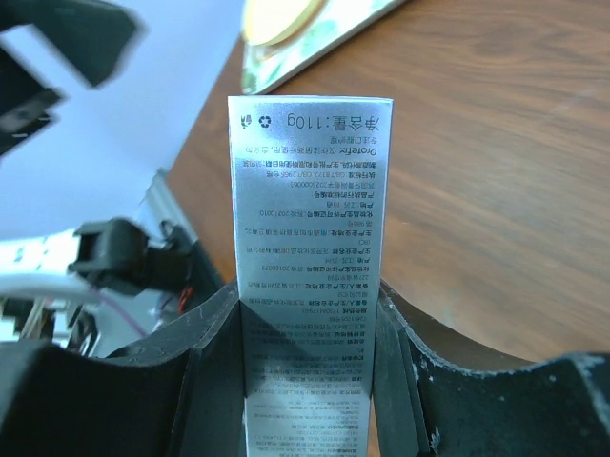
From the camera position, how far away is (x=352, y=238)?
10.6cm

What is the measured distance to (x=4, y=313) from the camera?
1.200m

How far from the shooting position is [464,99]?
12.44 inches

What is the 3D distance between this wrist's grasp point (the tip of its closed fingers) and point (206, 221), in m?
0.460

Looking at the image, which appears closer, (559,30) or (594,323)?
(594,323)

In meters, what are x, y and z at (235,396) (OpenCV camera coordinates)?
(-0.022, 0.046, 0.106)

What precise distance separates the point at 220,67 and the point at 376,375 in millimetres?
700

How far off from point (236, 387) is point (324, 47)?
0.434 m

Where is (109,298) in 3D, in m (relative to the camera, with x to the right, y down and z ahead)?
(-0.402, 0.126, 0.735)

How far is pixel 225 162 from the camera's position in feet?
1.908

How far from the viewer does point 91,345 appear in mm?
710

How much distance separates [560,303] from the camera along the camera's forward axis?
0.232 meters

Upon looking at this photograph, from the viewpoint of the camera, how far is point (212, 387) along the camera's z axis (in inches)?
3.24

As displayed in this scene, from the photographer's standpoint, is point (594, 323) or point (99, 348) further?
point (99, 348)

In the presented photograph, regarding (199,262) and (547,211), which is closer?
(547,211)

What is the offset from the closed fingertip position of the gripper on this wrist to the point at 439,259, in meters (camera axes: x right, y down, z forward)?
(0.102, 0.002, 0.147)

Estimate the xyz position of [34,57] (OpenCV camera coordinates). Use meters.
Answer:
(-0.419, -0.267, 0.559)

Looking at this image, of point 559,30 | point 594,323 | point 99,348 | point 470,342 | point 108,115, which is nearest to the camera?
point 470,342

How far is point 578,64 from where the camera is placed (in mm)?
260

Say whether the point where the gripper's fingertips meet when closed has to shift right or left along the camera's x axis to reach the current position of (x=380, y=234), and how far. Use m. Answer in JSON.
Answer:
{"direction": "right", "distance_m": 0.021}

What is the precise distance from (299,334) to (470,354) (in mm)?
56

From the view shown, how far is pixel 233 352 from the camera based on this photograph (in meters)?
0.104

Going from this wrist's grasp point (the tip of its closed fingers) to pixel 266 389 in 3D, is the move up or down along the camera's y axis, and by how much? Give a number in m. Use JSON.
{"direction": "down", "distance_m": 0.032}

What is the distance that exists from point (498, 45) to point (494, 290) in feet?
0.666

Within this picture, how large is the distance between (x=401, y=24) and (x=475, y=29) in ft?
0.296

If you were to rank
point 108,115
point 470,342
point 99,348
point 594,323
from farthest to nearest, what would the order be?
point 99,348
point 108,115
point 594,323
point 470,342

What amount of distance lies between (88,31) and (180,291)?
38.7cm
